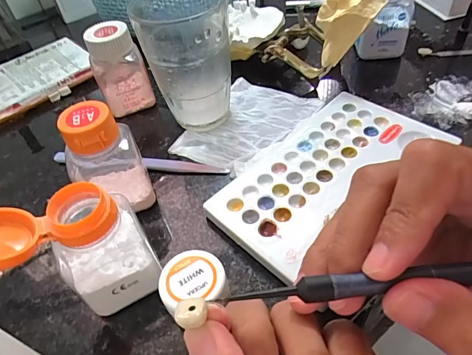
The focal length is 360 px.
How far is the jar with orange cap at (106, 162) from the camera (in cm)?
22.3
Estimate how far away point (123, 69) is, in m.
0.284
